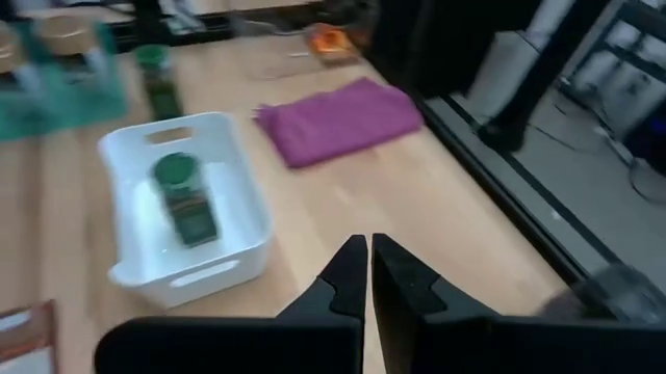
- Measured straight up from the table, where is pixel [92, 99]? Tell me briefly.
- Its height is 3.6 cm.
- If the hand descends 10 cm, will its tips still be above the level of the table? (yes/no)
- Yes
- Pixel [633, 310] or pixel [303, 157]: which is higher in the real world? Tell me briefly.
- Pixel [633, 310] is higher.
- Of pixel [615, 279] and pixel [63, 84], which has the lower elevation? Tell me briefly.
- Pixel [63, 84] is lower.
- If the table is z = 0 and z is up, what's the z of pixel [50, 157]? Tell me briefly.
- It's 0.0 cm up.
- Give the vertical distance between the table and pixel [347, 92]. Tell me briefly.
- It's 1.6 cm up.
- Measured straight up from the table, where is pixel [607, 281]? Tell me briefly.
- Its height is 7.6 cm.
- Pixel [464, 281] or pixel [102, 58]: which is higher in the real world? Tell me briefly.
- Pixel [102, 58] is higher.
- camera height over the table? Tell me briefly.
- The camera is at 35.6 cm.
